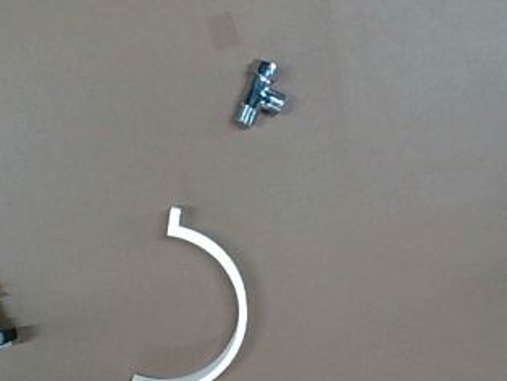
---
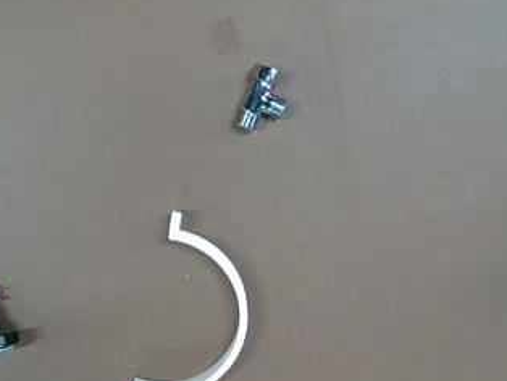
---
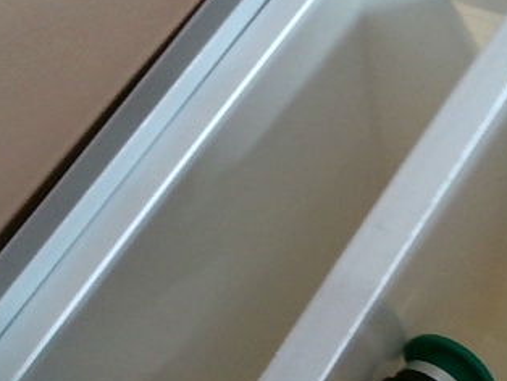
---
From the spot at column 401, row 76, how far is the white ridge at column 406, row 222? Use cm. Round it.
10 centimeters

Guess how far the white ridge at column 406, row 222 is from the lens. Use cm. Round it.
15 centimeters

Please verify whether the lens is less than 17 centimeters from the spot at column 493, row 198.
No

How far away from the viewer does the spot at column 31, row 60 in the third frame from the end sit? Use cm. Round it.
57 centimeters

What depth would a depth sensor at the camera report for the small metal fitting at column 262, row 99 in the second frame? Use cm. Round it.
57 centimeters

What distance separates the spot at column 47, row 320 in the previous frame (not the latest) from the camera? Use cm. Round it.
59 centimeters

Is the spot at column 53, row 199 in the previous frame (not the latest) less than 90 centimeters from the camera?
Yes

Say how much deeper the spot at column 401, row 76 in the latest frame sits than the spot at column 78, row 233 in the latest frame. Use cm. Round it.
7 centimeters

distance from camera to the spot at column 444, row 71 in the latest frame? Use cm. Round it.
23 centimeters

